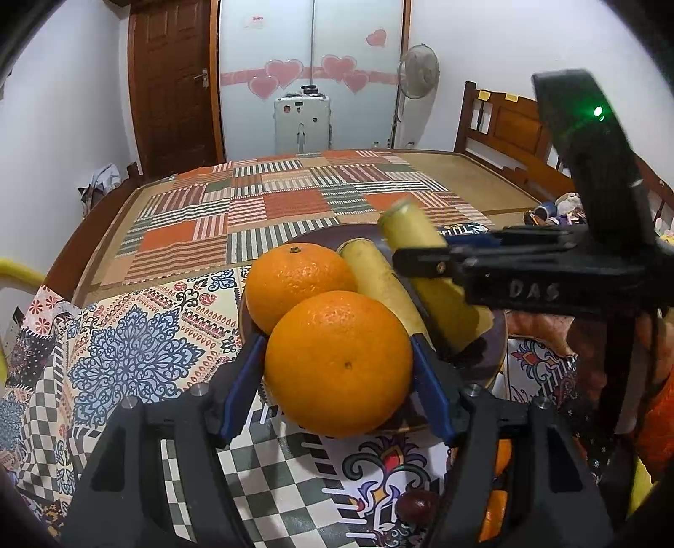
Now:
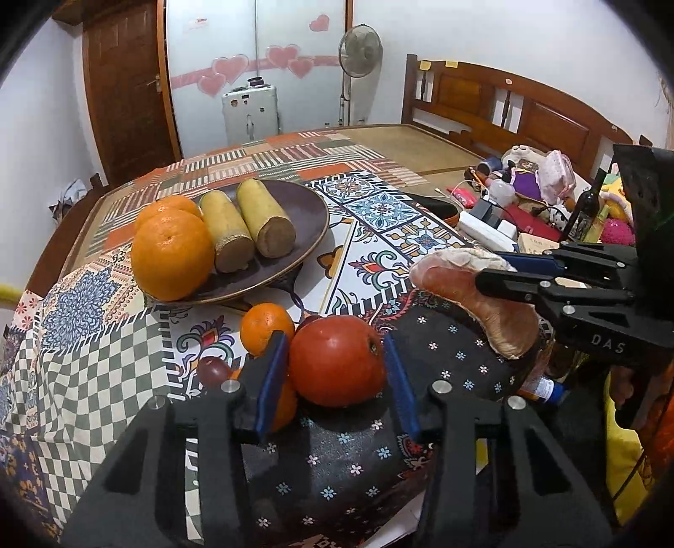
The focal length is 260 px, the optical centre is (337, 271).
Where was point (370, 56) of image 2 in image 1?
[429, 79]
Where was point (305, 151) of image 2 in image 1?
[367, 173]
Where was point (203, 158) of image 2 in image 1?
[254, 164]
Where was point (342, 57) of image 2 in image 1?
[401, 76]
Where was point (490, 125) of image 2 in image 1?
[545, 166]
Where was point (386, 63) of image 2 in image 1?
[442, 88]
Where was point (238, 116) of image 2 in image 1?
[289, 124]
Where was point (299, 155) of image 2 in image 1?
[361, 176]
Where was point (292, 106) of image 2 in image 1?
[344, 120]
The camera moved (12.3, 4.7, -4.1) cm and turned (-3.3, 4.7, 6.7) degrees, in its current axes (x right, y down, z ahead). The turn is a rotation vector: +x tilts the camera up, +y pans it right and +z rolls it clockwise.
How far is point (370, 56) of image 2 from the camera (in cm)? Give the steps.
Match in image 1: (429, 79)
Lens distortion: too large to triangulate
Depth: about 134.0 cm
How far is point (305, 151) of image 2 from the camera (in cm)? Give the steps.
Match in image 1: (367, 173)
Lens distortion: too large to triangulate
Depth: about 99.2 cm
